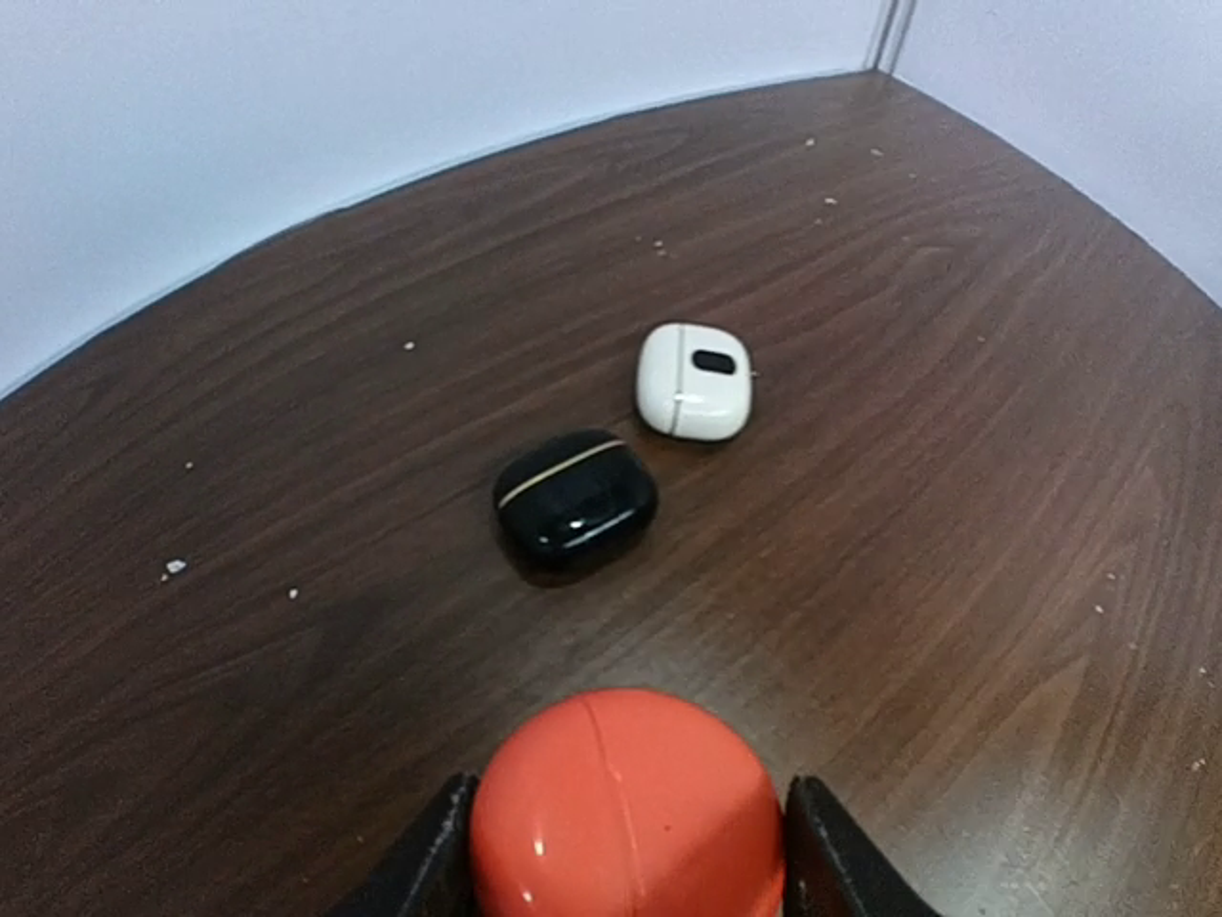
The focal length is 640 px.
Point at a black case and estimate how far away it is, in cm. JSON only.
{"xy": [575, 501], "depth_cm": 21.2}
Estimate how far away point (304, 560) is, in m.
0.211
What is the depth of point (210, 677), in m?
0.183
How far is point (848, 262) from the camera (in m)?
0.342
